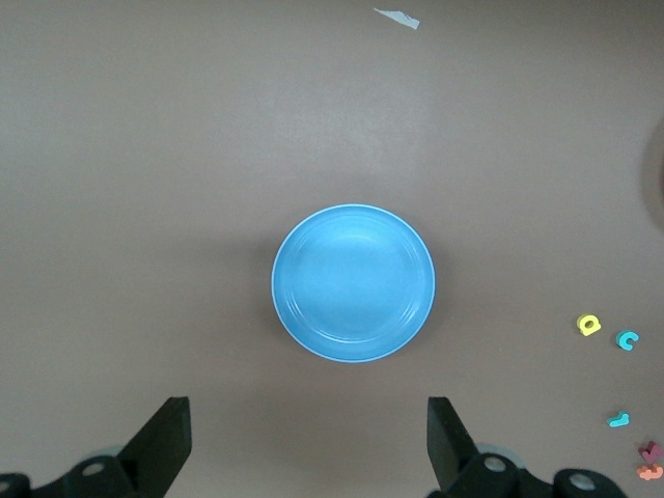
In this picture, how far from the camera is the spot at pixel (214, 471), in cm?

56.2 centimetres, roughly.

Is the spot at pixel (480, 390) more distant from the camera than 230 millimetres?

Yes.

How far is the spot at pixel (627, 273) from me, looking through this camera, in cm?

Approximately 50.6 centimetres.

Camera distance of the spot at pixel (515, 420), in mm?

I'd estimate 544 millimetres.

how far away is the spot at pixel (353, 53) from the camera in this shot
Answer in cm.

Roughly 45.9 centimetres.

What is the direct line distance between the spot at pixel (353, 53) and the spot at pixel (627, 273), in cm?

Around 43.6 centimetres.

